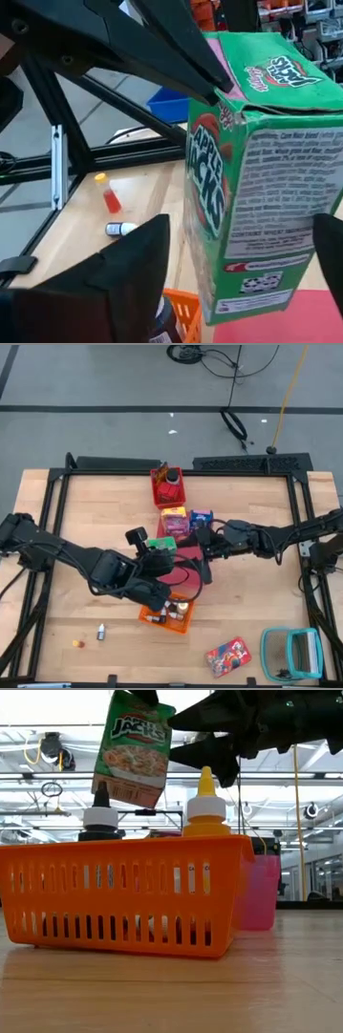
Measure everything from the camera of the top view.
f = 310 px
In the end effector frame, the vertical misalignment between the approach axis and the green box at (271,161) is 0.028 meters up.
Laterally, the green box at (271,161) lies away from the gripper tips by 0.007 meters to the right.
